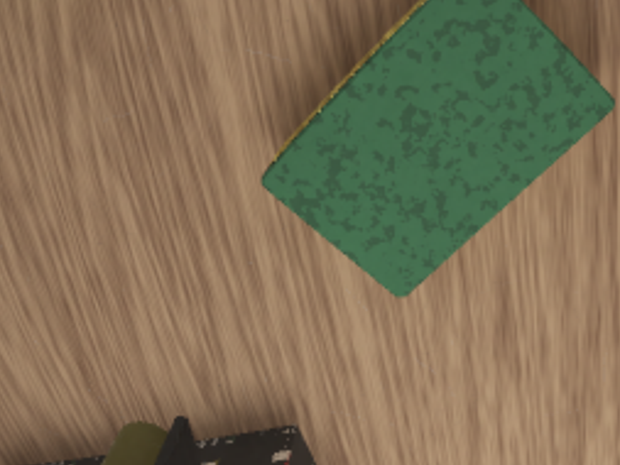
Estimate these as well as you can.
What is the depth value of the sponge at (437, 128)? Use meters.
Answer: roughly 0.22 m
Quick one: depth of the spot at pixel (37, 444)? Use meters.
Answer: roughly 0.36 m
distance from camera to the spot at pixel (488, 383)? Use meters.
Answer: roughly 0.30 m
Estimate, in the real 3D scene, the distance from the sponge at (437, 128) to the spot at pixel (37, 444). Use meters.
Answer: roughly 0.28 m
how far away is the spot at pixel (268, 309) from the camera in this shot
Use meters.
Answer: roughly 0.30 m
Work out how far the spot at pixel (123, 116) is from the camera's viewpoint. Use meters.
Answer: roughly 0.27 m
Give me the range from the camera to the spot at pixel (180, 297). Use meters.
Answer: roughly 0.30 m
